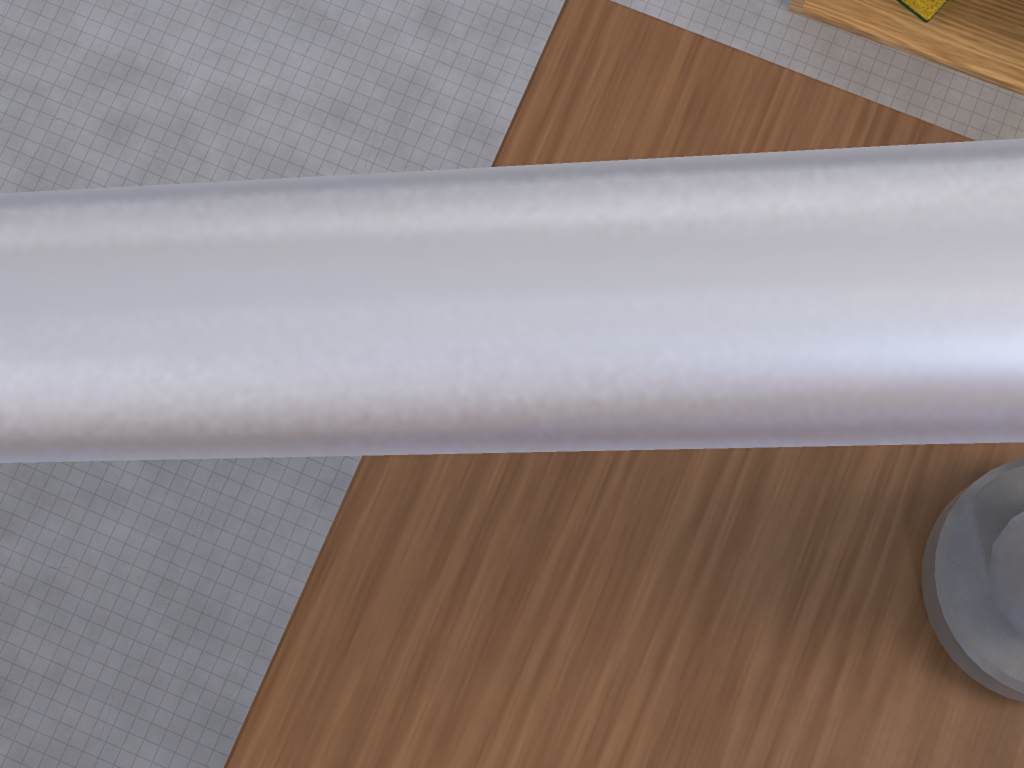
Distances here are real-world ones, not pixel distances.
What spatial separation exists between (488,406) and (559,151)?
20.95 inches

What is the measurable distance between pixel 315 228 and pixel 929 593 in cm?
52.1

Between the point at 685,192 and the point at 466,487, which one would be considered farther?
the point at 466,487

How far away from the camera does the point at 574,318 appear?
38.1 cm

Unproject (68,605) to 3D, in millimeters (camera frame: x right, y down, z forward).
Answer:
(-432, 216, 1730)

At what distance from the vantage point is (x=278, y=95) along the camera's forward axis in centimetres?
185.9

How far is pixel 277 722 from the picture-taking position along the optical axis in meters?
0.841

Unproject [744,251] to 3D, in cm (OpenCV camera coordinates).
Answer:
(4.9, -2.8, 37.5)

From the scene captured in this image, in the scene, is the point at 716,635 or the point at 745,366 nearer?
the point at 745,366

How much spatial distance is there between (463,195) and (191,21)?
5.101 feet

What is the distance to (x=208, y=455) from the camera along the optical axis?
42.3 centimetres

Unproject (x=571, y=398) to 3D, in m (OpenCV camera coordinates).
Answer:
(0.013, 0.003, 0.389)

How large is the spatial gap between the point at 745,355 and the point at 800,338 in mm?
12

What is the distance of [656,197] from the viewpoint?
38.6 centimetres

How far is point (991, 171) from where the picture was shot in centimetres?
37.4

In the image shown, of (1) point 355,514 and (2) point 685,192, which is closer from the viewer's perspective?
(2) point 685,192

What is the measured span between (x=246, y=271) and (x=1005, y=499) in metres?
0.529

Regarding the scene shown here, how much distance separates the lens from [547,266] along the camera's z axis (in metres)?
0.384

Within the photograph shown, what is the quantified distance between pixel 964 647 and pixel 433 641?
0.248m

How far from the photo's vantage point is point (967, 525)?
830 millimetres

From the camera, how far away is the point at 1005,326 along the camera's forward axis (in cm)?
36.4
